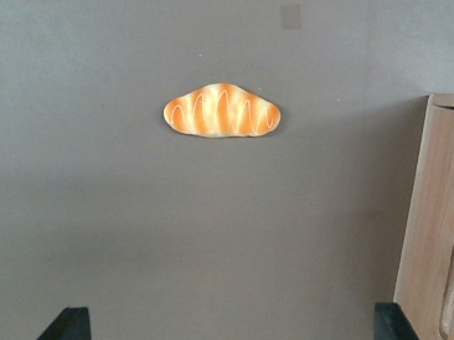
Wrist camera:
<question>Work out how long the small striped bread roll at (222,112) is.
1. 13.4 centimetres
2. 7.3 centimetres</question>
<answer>1</answer>
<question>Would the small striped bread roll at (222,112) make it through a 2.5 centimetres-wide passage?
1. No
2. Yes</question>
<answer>1</answer>
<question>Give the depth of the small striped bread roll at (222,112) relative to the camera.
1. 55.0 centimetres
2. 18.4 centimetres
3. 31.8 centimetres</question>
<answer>1</answer>
